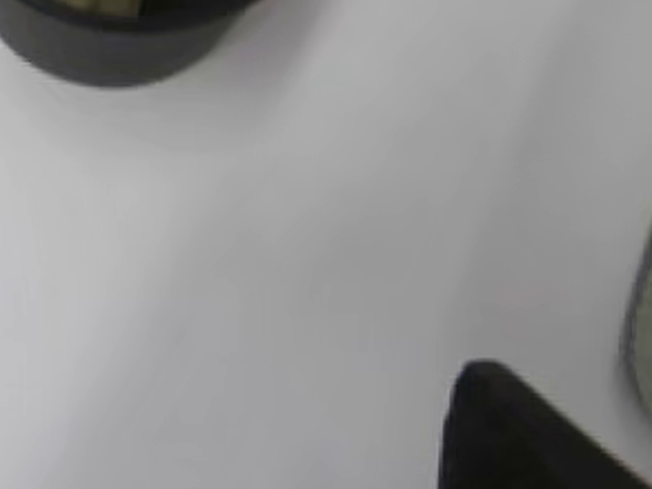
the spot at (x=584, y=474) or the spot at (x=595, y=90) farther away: The spot at (x=595, y=90)
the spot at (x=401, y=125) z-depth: 318 mm
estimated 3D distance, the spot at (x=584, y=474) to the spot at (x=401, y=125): 228 mm
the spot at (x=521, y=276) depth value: 329 mm
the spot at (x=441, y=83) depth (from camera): 320 mm
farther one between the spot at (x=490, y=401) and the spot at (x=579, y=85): The spot at (x=579, y=85)
